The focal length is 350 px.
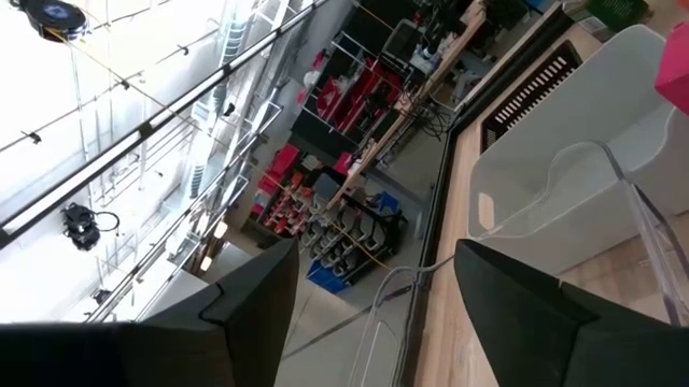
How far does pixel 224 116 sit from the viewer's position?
15.361 ft

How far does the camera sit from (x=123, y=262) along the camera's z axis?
4456 millimetres

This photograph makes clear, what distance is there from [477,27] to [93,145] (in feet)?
11.506

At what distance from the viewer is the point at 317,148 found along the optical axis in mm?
5512

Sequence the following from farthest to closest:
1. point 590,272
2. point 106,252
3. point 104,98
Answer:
point 106,252 > point 104,98 > point 590,272

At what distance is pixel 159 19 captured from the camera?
10.955 feet

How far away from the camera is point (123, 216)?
421.2cm

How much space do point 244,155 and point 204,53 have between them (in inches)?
53.89

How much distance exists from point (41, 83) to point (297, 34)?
291.0 centimetres

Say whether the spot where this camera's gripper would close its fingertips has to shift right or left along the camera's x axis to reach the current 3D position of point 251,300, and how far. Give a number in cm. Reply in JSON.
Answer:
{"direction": "left", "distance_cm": 2.9}

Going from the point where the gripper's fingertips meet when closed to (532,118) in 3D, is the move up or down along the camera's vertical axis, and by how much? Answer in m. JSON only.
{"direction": "up", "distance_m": 0.099}

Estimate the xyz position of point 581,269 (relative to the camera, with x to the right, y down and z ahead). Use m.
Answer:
(0.199, 0.062, 0.293)

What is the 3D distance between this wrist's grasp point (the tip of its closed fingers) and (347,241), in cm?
317.8

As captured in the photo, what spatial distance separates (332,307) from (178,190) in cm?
265.7

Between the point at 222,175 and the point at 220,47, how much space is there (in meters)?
1.624

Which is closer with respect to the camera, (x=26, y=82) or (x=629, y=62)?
(x=629, y=62)

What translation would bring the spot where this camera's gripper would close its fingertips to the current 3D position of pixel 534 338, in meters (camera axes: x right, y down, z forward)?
(0.027, 0.009, -0.041)

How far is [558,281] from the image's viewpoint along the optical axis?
0.245 feet

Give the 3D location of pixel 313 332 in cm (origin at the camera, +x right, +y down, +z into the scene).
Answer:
(-37.0, 150.7, 384.0)

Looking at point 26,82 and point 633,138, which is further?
point 26,82

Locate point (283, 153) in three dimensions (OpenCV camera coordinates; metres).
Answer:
(-0.553, -0.377, 3.029)

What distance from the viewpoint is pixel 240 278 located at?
76mm

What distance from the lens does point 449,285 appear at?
46.3cm

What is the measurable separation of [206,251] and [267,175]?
2268 millimetres

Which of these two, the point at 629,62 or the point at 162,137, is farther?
the point at 162,137

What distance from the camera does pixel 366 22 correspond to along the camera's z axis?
4.252 metres

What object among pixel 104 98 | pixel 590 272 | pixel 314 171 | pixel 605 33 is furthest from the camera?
pixel 104 98
